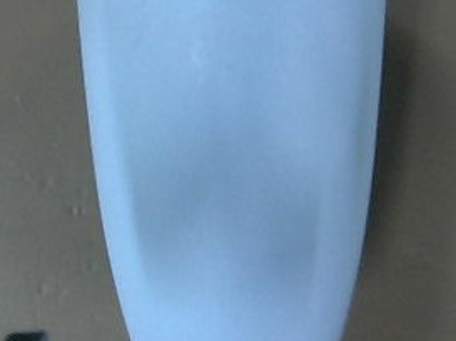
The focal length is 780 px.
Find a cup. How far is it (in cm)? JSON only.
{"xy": [231, 67], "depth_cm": 18.3}
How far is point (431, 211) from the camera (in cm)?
24.0
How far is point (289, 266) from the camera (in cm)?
20.0
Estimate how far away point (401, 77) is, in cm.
23.9
